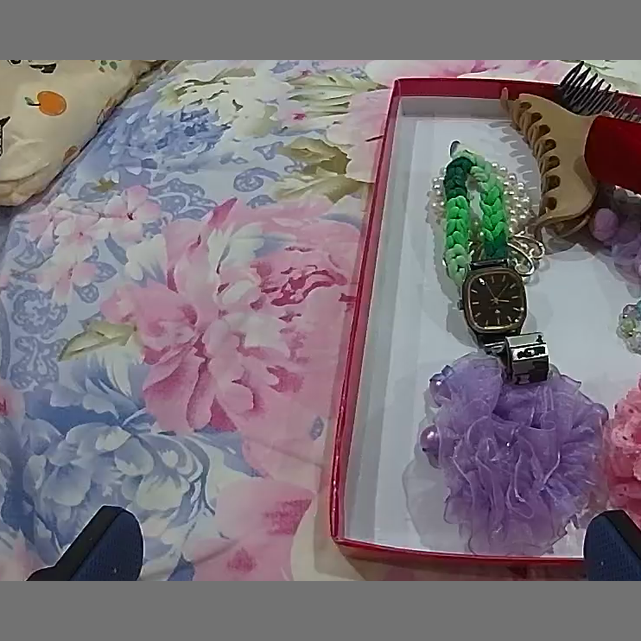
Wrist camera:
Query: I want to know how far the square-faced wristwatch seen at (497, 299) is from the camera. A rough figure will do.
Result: 227 mm.
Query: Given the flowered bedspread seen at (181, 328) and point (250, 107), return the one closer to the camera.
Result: The flowered bedspread seen at (181, 328).
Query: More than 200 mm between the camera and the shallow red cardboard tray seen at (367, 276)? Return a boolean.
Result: True
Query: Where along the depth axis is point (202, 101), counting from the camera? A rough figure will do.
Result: 384 mm.
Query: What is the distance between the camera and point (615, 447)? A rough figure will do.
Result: 169 mm.
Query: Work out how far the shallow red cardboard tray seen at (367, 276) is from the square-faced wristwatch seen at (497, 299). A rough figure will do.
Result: 59 mm.
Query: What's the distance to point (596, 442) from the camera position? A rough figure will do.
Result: 178 mm.
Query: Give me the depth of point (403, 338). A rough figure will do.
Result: 241 mm.
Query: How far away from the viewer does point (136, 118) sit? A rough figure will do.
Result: 390 mm.
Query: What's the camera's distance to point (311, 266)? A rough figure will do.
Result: 274 mm.
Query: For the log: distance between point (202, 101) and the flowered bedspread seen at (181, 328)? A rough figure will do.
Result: 213 mm.
